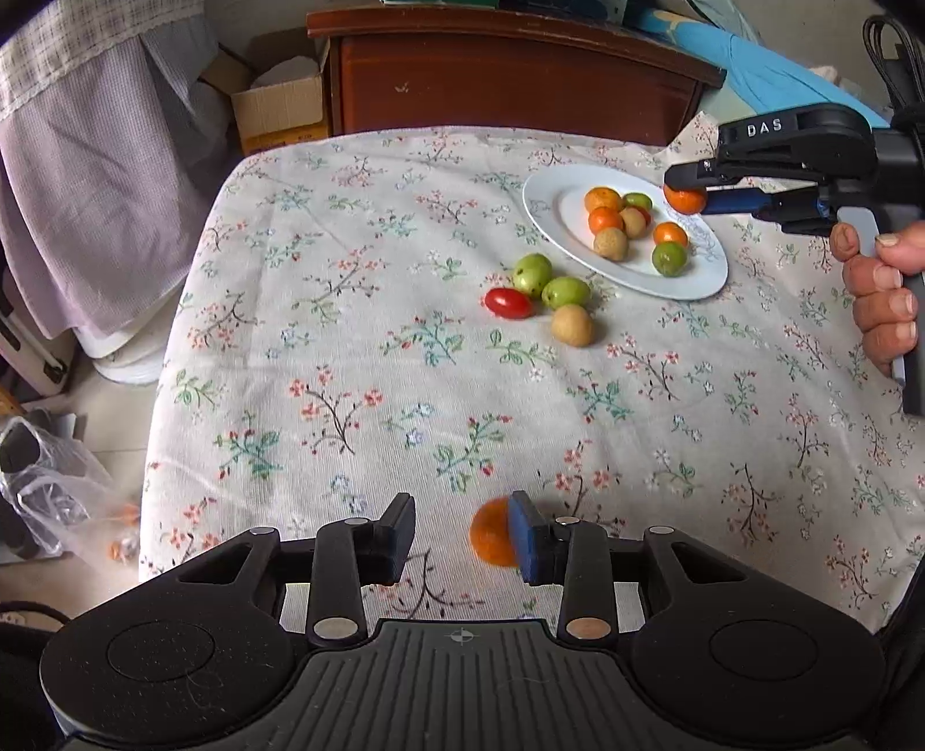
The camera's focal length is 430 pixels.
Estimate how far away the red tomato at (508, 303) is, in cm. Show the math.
Actual size ≈ 3.1 cm
Opposite edges: (484, 303), (532, 303)
Size in pixels = 532 - 484 = 48 px
Distance from the camera = focal length · actual size / size in pixels = 430 · 3.1 / 48 = 27.8 cm
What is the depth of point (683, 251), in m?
0.311
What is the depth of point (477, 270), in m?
0.305
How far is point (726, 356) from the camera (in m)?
0.286
